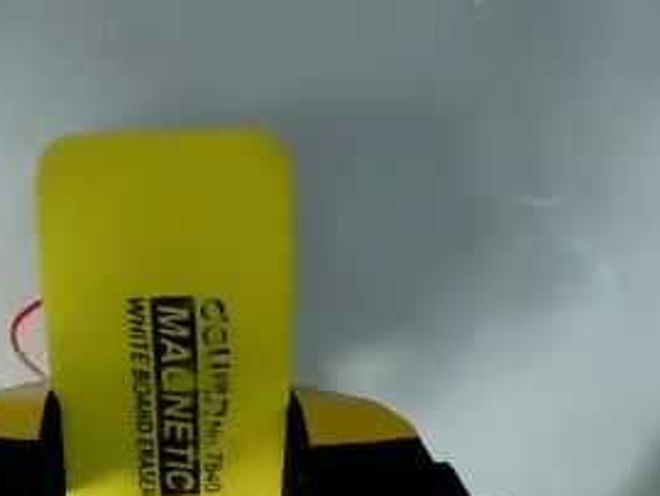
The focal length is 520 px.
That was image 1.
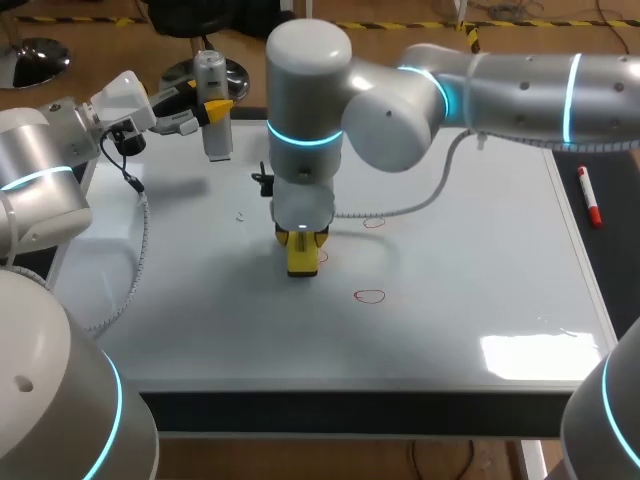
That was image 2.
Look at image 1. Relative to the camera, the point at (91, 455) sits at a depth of 0.08 m.
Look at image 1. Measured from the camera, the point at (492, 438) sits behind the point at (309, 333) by 0.03 m.
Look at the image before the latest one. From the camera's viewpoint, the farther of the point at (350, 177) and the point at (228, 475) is the point at (350, 177).
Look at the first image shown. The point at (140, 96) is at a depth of 0.13 m.
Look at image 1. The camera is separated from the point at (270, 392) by 0.09 m.
